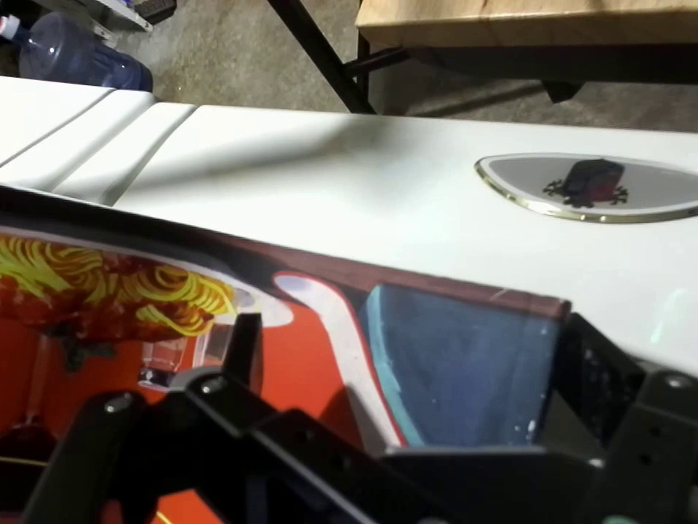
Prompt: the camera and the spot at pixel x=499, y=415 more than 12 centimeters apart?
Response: Yes

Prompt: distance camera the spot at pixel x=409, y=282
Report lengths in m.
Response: 0.169 meters

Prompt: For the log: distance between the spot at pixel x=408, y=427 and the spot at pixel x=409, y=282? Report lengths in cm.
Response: 4.3 centimeters

